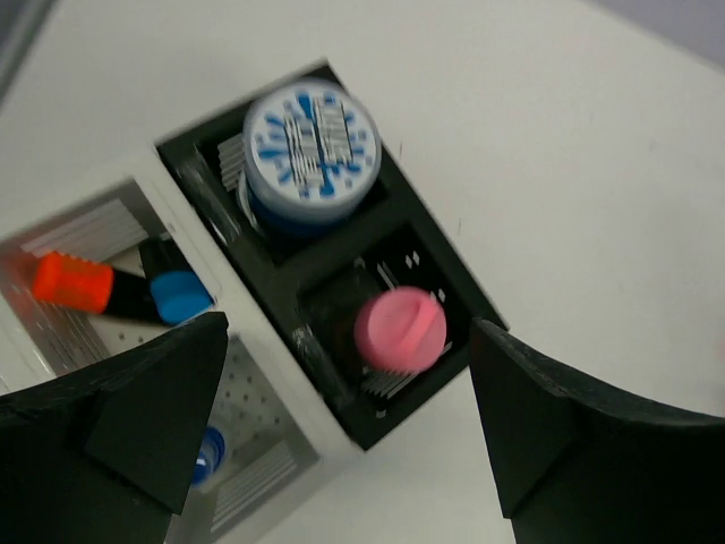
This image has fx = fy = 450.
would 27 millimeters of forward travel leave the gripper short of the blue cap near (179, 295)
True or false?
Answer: True
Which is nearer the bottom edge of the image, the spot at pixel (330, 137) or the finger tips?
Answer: The finger tips
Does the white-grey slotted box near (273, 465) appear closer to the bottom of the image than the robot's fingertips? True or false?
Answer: True
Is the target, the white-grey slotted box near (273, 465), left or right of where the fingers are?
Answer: left
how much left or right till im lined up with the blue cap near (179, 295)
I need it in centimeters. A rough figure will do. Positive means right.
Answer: -9
